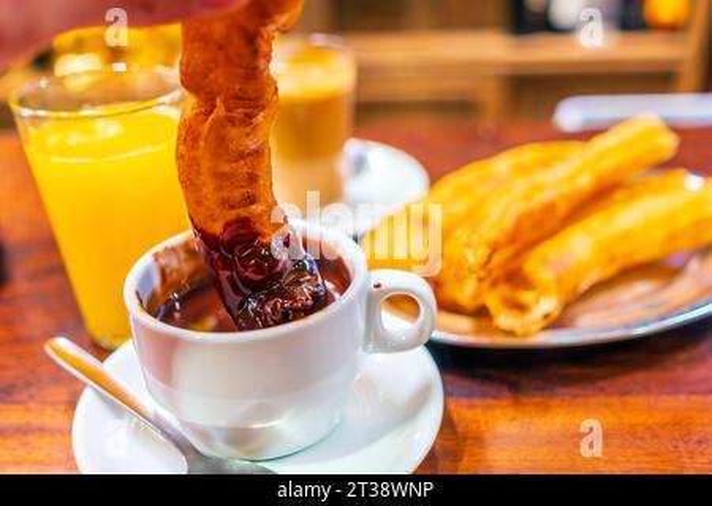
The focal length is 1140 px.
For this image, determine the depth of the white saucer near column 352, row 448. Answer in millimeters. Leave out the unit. 434
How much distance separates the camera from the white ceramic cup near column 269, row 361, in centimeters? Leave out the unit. 40.6
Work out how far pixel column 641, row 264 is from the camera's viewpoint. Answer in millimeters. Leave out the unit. 543
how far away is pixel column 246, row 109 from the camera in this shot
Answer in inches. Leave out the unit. 15.3
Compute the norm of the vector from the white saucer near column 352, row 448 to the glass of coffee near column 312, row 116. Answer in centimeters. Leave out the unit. 25.3
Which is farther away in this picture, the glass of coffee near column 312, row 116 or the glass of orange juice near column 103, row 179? glass of coffee
